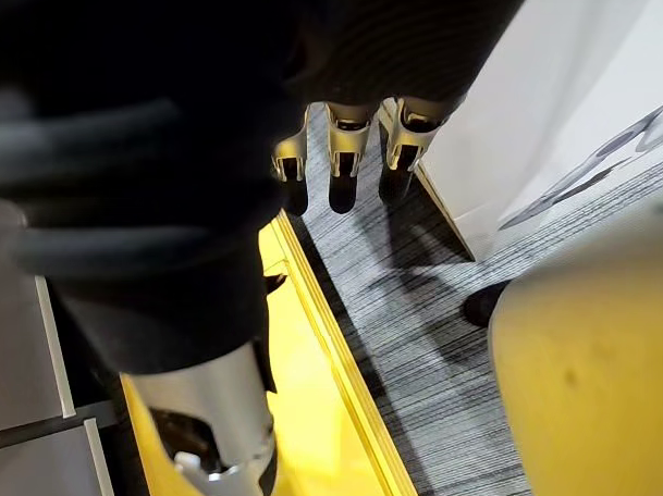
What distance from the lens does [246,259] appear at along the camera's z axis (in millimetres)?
66

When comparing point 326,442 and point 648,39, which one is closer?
point 648,39

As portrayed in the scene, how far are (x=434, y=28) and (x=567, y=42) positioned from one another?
10.6cm

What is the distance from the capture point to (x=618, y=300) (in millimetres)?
112

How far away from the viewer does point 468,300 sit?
56.0cm

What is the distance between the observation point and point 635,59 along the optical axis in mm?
149

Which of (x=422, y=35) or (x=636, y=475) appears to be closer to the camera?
(x=422, y=35)

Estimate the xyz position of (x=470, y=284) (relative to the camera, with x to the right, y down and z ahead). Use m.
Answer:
(0.234, 0.062, 0.559)

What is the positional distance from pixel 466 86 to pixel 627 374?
0.10 m

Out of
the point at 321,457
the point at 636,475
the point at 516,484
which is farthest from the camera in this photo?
the point at 516,484

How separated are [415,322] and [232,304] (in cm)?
57.4

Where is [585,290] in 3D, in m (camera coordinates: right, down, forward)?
(0.095, 0.016, 0.126)

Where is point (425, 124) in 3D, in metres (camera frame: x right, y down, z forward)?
(0.029, -0.038, 0.105)

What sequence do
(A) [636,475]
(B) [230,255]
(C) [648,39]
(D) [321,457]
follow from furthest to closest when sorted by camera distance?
(D) [321,457] → (C) [648,39] → (A) [636,475] → (B) [230,255]

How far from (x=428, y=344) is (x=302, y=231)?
34.1 cm

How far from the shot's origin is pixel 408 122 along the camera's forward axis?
0.351ft

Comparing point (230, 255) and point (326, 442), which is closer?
point (230, 255)

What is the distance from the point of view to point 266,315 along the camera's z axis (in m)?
0.08

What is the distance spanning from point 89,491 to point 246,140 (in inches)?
40.33

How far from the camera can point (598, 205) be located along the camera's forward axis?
481 millimetres

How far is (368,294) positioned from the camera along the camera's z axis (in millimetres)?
640

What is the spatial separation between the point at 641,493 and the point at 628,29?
6.54 inches

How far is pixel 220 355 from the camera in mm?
66
